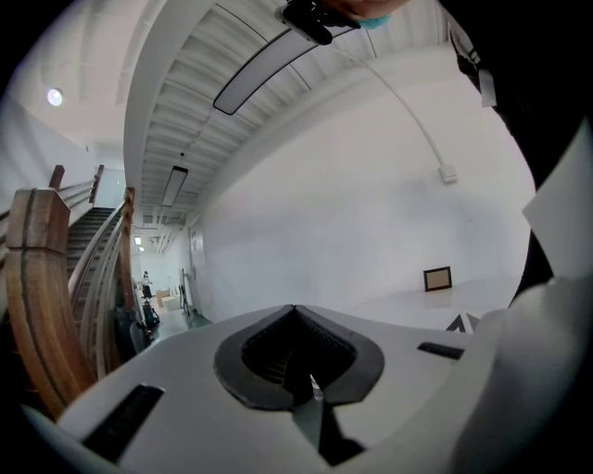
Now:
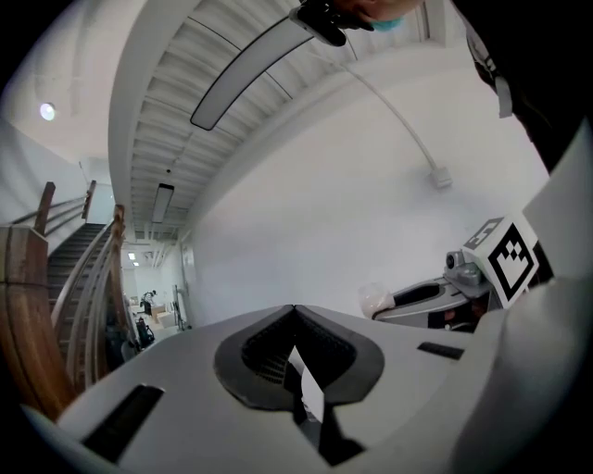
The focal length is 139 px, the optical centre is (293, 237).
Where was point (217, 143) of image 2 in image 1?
[233, 128]
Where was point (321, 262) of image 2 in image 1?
[334, 245]
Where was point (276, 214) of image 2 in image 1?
[292, 199]
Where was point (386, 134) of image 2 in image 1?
[401, 132]
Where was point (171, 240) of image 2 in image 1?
[179, 225]
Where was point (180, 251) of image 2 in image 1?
[187, 236]
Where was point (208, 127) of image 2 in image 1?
[229, 112]
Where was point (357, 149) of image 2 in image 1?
[373, 143]
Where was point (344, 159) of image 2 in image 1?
[360, 152]
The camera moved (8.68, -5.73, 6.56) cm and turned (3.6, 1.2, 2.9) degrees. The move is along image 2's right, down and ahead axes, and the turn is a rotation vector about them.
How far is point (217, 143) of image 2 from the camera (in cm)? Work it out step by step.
Same point in image 1: (233, 128)
Lens distortion: too large to triangulate
Depth by eye ≈ 131.6 cm
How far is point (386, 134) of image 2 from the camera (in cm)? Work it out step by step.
Same point in image 1: (401, 132)
Lens distortion: too large to triangulate
Depth by eye ≈ 59.1 cm
